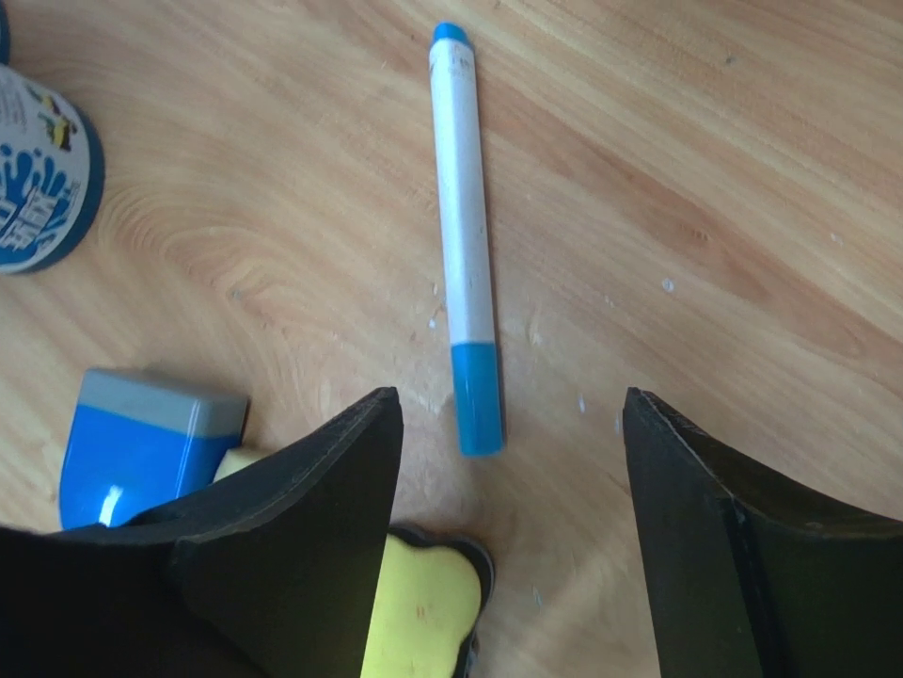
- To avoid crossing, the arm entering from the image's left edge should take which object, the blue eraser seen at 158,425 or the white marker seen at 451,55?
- The blue eraser.
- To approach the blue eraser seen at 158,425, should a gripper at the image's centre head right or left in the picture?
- Left.
